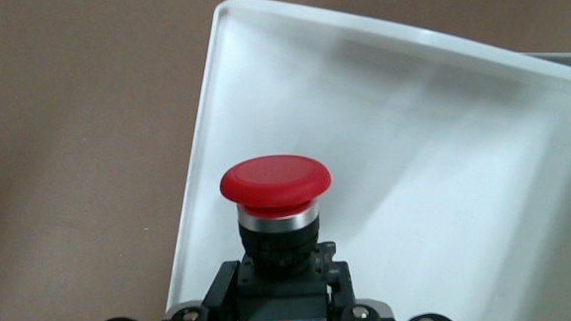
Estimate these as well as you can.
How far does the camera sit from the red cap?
Approximately 125 millimeters
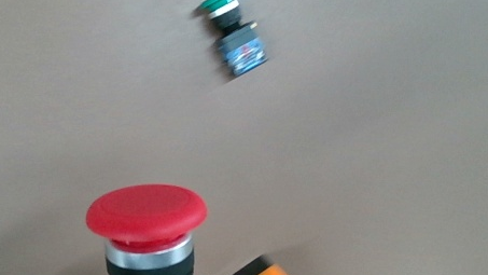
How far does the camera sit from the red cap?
Approximately 125 millimeters
